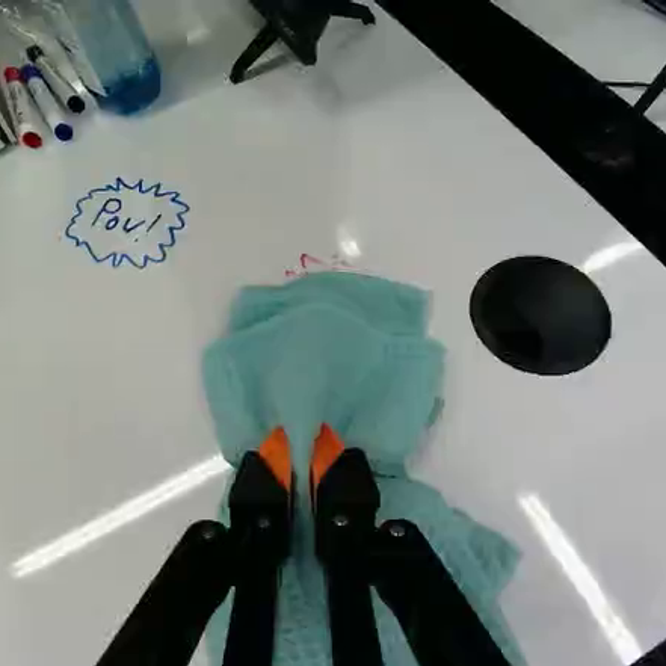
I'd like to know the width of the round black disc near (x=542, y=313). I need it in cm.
9.2 centimeters

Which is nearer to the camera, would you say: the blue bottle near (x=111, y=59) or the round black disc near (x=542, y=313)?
the round black disc

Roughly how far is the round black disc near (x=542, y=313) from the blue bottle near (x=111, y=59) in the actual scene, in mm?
404 millimeters

